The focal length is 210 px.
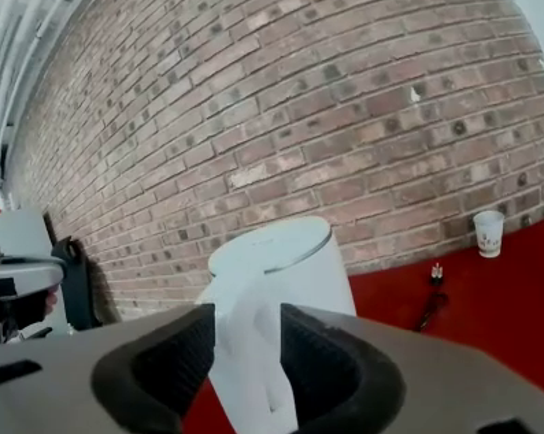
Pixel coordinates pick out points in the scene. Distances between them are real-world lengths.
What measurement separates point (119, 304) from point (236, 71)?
4.325 feet

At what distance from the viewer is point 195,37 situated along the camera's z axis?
497mm

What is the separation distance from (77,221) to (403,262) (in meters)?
1.556

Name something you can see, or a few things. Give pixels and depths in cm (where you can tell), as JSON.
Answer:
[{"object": "white electric kettle", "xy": [287, 253], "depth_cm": 16.4}, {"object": "paper cup", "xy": [488, 232]}, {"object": "handle", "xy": [252, 374]}]

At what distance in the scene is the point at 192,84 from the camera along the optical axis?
54.5 cm

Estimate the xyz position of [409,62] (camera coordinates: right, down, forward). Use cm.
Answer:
(34.5, -36.5, 38.9)

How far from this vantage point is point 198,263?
2.345 ft

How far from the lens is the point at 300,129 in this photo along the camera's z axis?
0.506 meters

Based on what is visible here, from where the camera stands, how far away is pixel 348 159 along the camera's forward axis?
496mm

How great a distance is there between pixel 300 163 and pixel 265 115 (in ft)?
0.529

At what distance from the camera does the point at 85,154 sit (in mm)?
764

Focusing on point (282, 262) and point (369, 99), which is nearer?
point (282, 262)

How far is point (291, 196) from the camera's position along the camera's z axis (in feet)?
1.838

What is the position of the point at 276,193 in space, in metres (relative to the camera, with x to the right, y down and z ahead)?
(0.012, -0.064, 0.569)

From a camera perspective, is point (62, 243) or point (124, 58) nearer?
point (124, 58)

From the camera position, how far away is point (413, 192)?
1.549ft

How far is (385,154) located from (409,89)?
6.70 inches

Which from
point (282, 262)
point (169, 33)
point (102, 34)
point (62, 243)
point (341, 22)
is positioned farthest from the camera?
point (62, 243)
